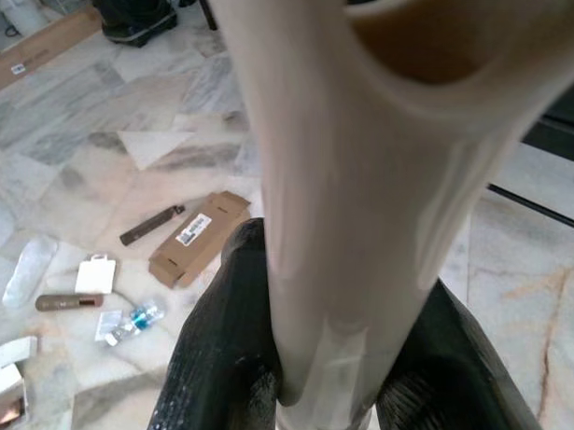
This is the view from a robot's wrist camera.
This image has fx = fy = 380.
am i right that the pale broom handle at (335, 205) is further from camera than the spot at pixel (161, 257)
no

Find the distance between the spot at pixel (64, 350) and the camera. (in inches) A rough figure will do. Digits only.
34

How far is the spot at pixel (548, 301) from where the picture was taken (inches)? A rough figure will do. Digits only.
29

